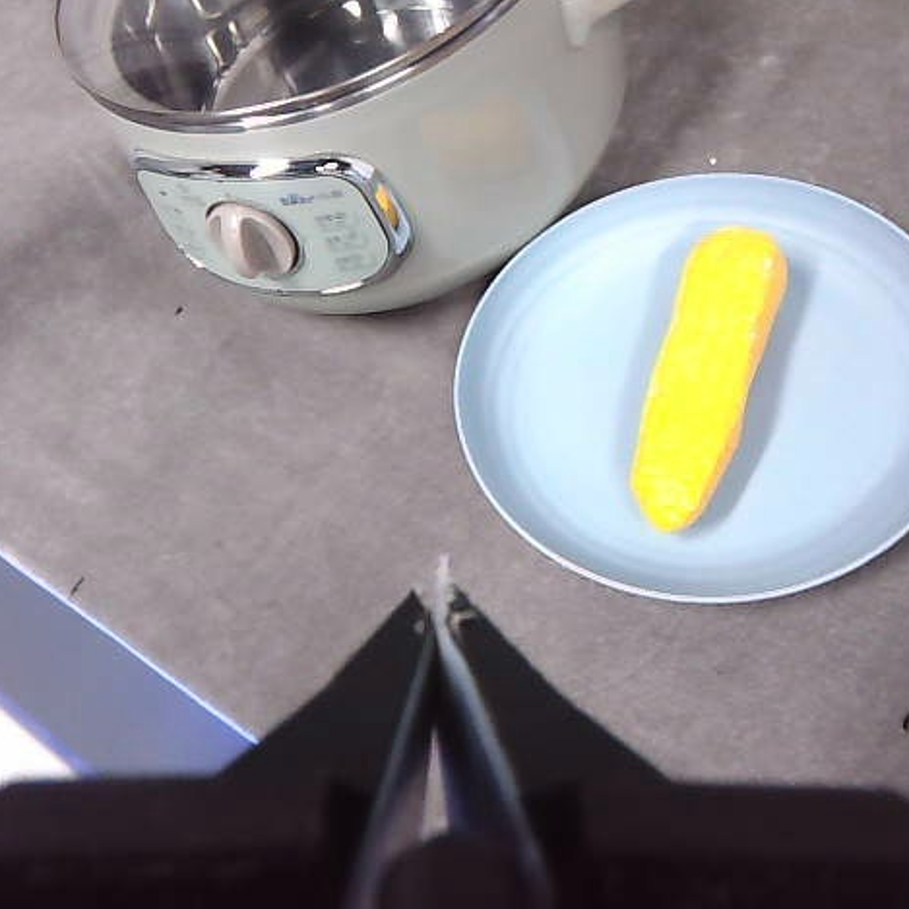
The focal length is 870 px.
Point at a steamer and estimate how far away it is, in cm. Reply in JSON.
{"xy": [462, 152], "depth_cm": 34.9}
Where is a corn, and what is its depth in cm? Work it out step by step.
Location: (704, 375)
Endpoints: (657, 529), (749, 229)
Span in pixels = sqrt((749 - 657)^2 + (529 - 229)^2) = 314 px
True span: about 13.0 cm
Depth = focal length * true span / span in pixels = 870 * 13.0 / 314 = 36.0 cm
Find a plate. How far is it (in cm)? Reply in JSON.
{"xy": [888, 367], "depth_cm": 35.1}
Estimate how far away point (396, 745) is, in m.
0.09
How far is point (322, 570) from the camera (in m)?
0.38
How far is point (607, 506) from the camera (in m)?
0.35
